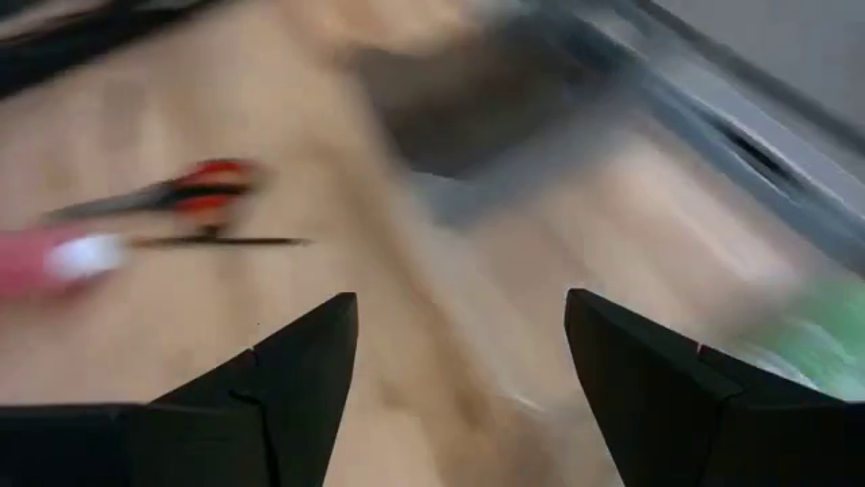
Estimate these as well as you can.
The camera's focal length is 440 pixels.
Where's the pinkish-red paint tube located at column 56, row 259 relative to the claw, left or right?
left

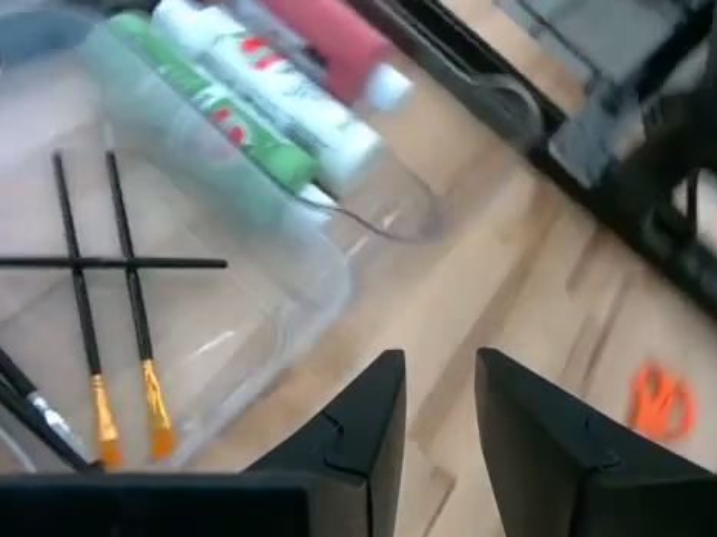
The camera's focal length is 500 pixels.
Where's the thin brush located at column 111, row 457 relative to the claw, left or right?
left

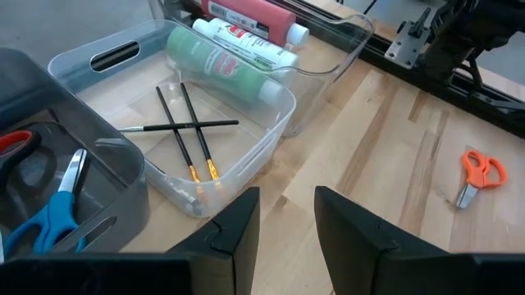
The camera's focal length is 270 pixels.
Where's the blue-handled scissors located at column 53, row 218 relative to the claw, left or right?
left

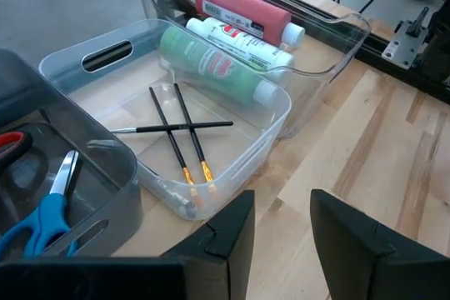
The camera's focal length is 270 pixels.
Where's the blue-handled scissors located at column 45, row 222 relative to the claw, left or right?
left

